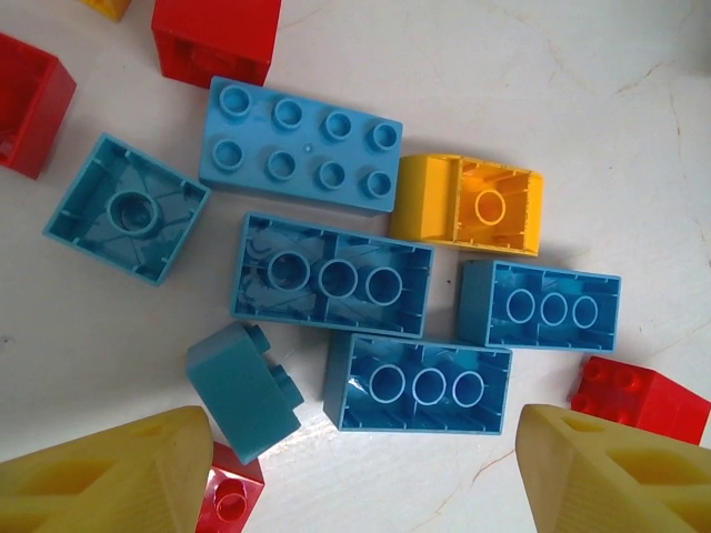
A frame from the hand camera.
Which image half, left or right, should the arm drop a lid in so it is on the other side from the blue brick located at column 514, row 305?
Answer:
Left
Suppose a calibration error shifted a marker from the blue lego located at column 129, row 211 to the blue brick located at column 514, row 305. In which direction is the shift, left or right?
Answer:
Right
If this photo were flipped left-to-right, on which side would the blue lego located at column 129, row 211 appear, right or left?
Answer:
Right
If this photo were placed immediately to the right of another photo, would the red lego located at column 206, row 38 be closer to the join than to this photo's outer edge?
Answer:
Yes
